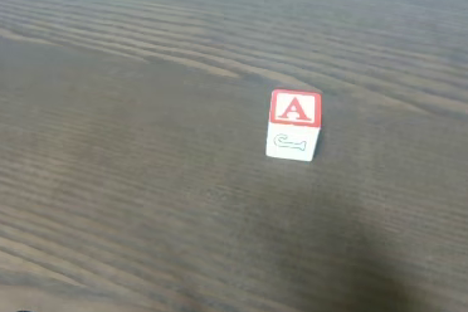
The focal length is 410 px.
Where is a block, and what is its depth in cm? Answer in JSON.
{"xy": [295, 112], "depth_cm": 24.0}
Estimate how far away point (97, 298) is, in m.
0.21
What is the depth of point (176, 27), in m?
0.35
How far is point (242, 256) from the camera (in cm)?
22.2
